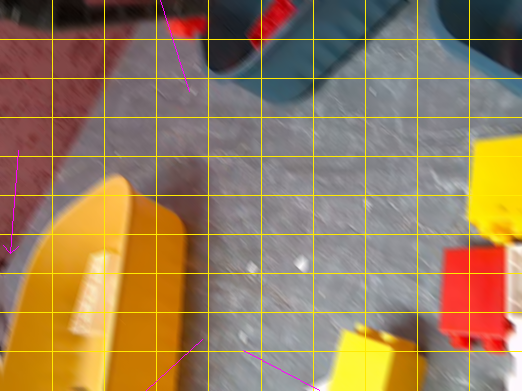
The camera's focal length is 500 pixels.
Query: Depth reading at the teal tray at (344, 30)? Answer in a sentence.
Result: Relative to the camera, the teal tray at (344, 30) sits at a depth of 341 millimeters.
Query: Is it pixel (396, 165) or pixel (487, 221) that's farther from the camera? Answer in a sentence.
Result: Measured from the camera, the farther of pixel (396, 165) and pixel (487, 221) is pixel (396, 165).
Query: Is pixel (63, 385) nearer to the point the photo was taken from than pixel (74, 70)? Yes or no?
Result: yes
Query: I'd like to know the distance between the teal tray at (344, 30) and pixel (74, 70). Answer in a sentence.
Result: The estimated distance from pixel (74, 70) to the teal tray at (344, 30) is 537 millimeters.
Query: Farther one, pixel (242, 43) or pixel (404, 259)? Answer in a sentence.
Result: Between pixel (404, 259) and pixel (242, 43), the one that lies farther from the camera is pixel (242, 43).
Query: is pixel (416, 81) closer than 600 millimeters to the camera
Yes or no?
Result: yes
